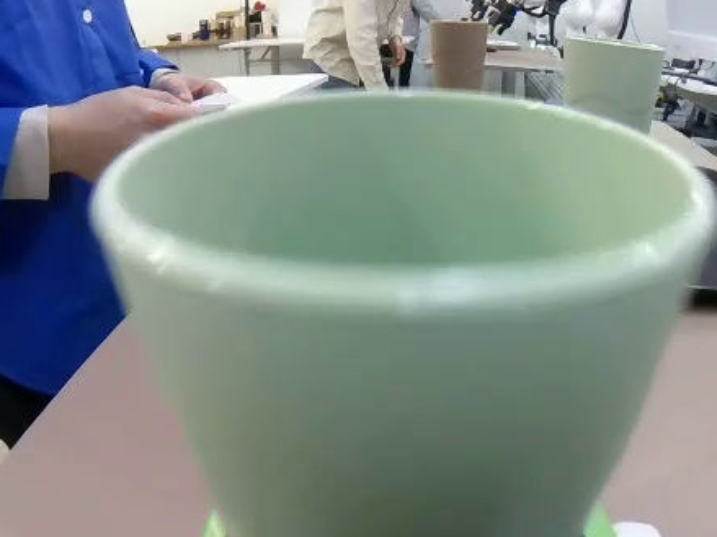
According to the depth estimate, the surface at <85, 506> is 21.2cm from the camera.
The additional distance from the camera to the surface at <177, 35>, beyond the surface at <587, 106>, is 400.6cm.
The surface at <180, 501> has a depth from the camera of 21.7cm.
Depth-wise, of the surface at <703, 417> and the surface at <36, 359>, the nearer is the surface at <703, 417>.
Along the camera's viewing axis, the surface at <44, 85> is 45.6cm out.
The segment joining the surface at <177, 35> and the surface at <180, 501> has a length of 489.9cm.
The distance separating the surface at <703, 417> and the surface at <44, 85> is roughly 54.3cm.
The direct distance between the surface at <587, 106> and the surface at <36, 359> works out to 54.7cm.
